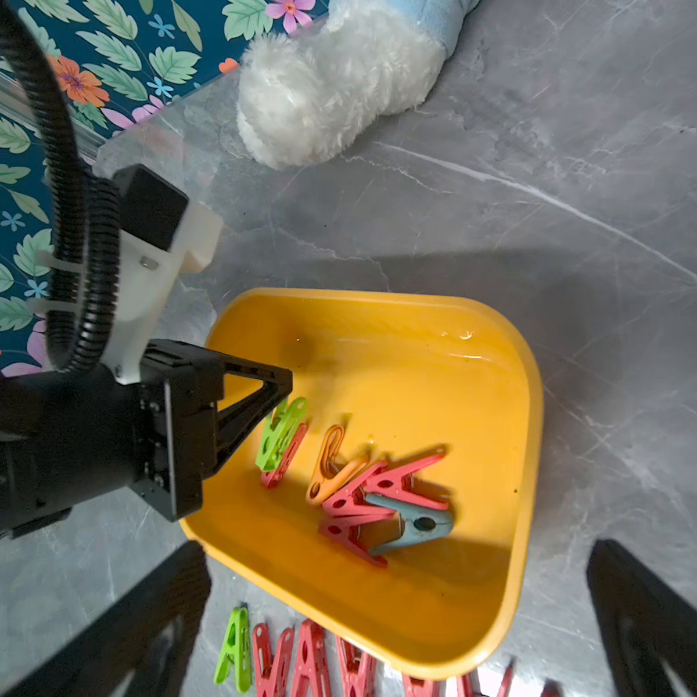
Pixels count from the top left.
Tell me the sideways offset of the green clothespin near [280, 429] relative to the end effector. Answer in millimetres. Left 80 mm
What lateral offset separates the red peg near [272, 671] from the gripper's fingertips in millimetres? Left 78 mm
how far away is the red peg near [272, 671] from the camera in this shot
Answer in millimetres. 266 mm
Report the depth value at the green clothespin near [280, 429]. Answer in millimetres. 294 mm
